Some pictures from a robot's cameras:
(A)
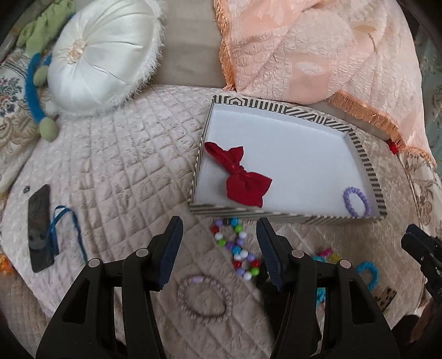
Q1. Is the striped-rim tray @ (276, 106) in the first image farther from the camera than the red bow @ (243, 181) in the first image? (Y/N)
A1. Y.

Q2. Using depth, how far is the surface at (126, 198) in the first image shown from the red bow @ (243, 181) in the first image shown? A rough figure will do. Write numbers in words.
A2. One hundred sixty-three millimetres.

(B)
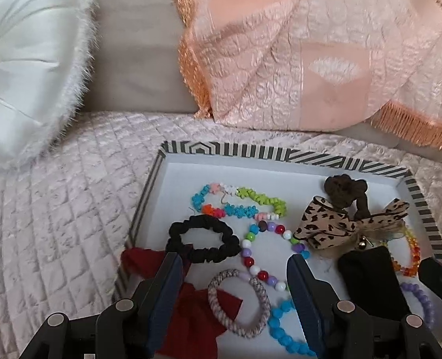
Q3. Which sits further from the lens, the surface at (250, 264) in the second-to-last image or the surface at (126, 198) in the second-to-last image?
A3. The surface at (126, 198) in the second-to-last image.

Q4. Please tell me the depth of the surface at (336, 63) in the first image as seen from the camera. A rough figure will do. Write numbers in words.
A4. Two hundred sixty millimetres.

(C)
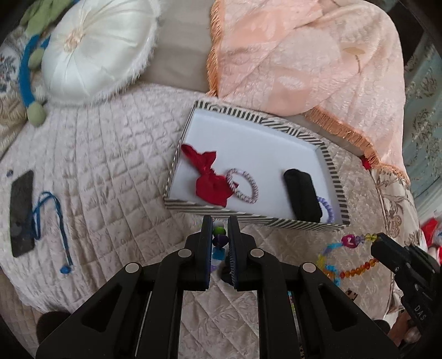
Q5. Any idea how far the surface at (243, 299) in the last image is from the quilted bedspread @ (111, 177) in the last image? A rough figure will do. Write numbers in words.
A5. Two hundred sixty-two millimetres.

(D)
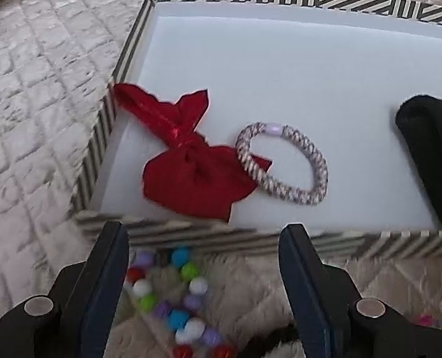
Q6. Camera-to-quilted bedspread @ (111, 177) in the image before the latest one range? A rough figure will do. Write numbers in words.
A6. Two hundred thirty-one millimetres.

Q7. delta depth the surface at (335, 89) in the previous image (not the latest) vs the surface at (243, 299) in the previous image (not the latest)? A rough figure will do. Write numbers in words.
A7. One hundred forty-six millimetres.

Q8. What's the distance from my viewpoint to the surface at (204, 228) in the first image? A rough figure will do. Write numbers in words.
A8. Two hundred two millimetres.

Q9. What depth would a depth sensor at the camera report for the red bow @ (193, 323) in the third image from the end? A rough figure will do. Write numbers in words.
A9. One hundred fifty-five millimetres.

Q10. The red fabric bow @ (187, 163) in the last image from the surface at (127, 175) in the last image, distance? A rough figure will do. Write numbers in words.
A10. Fifty-one millimetres.

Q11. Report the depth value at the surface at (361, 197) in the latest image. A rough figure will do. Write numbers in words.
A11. Two hundred thirty millimetres.

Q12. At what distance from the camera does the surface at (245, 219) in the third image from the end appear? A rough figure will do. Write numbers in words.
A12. Two hundred forty-eight millimetres.

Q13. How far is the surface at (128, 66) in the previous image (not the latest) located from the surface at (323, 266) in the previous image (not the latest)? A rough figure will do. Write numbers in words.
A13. Five hundred sixty-four millimetres.

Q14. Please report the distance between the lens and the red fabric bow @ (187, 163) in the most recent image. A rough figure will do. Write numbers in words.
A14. Two hundred eleven millimetres.

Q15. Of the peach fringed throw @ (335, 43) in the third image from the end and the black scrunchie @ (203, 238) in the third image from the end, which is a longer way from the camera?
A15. The peach fringed throw.

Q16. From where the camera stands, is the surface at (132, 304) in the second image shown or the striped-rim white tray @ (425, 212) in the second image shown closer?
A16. The surface at (132, 304) in the second image shown.

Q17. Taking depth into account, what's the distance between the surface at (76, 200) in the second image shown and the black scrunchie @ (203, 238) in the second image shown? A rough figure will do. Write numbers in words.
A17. One hundred seventy-three millimetres.

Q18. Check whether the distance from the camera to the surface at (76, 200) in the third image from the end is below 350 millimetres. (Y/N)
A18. Y.

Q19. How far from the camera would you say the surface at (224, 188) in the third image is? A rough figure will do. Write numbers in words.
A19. Two hundred forty-five millimetres.

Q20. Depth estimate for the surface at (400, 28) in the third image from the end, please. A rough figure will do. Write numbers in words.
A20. Two hundred twenty-eight millimetres.

